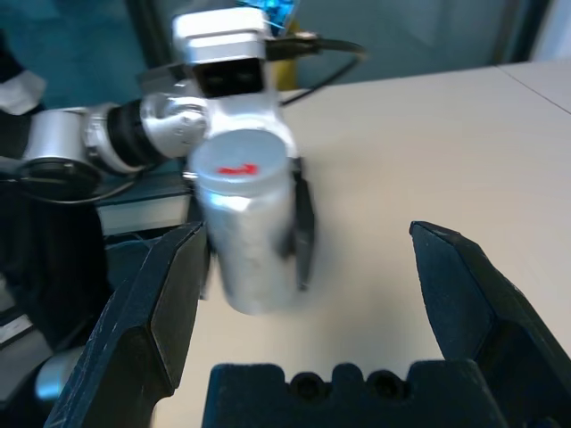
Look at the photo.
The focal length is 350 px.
checking depth order, the spot at pixel [160, 219] or the spot at pixel [528, 156] nearer the camera?
That's the spot at pixel [528, 156].
Need to know the nearer one: the spot at pixel [434, 124] or the spot at pixel [362, 273].
That would be the spot at pixel [362, 273].
What distance is the spot at pixel [236, 67] from the camera at (inches)?
Somewhere near 7.9 inches.
Say which is more distant from the camera: the spot at pixel [517, 124] or the spot at pixel [101, 170].
The spot at pixel [517, 124] is deeper.
Calculate the distance from the spot at pixel [517, 124] to the spot at pixel [528, 156]. I need it in inches.
Roughly 4.0 inches in a straight line.
